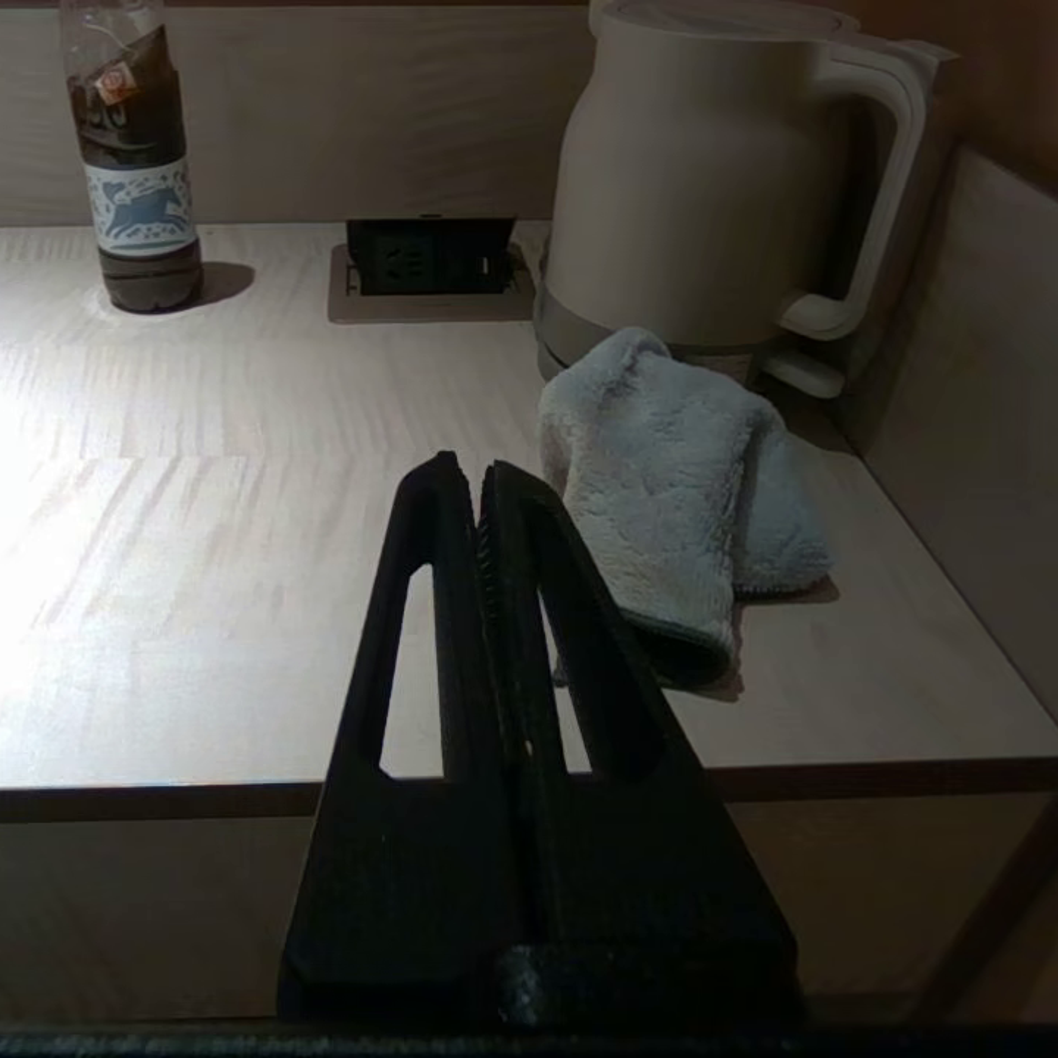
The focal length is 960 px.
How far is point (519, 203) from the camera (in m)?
0.73
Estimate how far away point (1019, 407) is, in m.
0.36
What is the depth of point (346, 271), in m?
0.66
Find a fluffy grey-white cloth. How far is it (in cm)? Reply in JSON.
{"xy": [669, 468], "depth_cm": 37.6}
